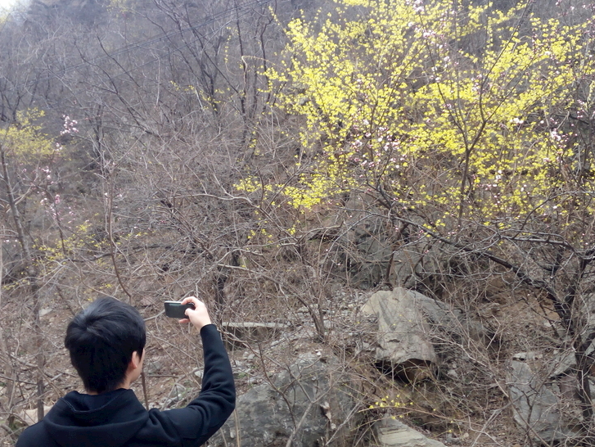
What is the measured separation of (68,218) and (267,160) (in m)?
4.37

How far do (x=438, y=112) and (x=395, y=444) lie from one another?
4106 mm

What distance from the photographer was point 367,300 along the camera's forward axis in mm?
6148

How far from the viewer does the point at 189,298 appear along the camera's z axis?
6.02 ft

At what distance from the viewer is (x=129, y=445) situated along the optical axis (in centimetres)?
144

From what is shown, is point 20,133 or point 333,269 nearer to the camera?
point 333,269

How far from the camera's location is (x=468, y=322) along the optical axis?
16.8 ft

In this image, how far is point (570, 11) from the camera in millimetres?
9251

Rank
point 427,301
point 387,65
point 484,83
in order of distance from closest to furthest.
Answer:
point 484,83, point 427,301, point 387,65

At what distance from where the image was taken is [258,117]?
8.84 meters

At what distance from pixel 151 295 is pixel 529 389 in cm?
351

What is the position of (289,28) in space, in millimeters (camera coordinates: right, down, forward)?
(-138, -3288, 9167)

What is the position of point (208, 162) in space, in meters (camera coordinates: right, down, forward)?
(-1.16, -0.80, 7.17)

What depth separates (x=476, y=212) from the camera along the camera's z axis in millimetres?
5786

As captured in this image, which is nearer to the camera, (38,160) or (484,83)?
(484,83)

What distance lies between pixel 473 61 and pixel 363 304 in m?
3.91

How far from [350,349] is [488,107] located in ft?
10.1

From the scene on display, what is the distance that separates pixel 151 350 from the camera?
5.57 meters

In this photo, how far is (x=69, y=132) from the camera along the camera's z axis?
10.8m

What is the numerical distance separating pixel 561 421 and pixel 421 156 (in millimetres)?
3425

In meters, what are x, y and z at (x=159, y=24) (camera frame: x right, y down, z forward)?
(-3.11, -4.46, 12.22)

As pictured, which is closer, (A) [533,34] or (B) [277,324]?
(B) [277,324]

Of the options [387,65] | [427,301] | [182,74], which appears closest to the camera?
[427,301]
